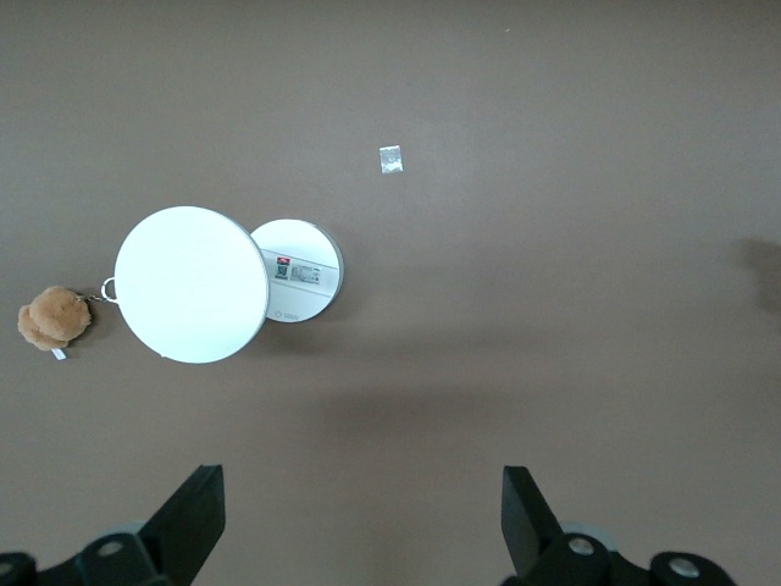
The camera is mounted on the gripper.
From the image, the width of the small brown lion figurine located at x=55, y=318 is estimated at 7.7 centimeters.
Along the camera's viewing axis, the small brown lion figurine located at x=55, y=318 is 53.9 centimeters out.
